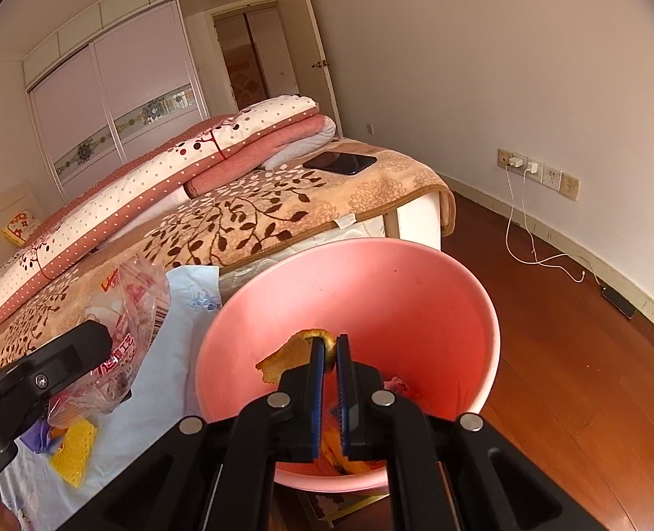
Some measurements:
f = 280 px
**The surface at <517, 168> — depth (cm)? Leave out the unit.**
95.3

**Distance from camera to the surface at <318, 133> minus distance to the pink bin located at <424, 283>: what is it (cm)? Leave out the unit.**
39.3

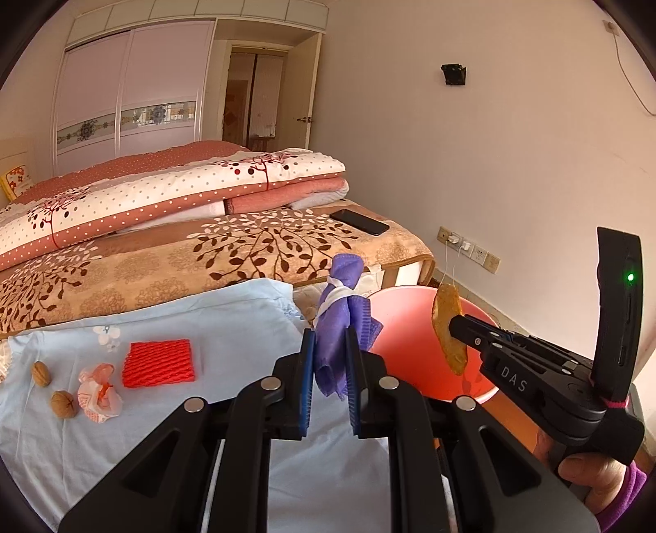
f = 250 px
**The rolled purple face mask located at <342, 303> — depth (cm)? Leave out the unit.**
13.4

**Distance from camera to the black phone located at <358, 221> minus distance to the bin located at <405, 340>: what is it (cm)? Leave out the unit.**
23.9

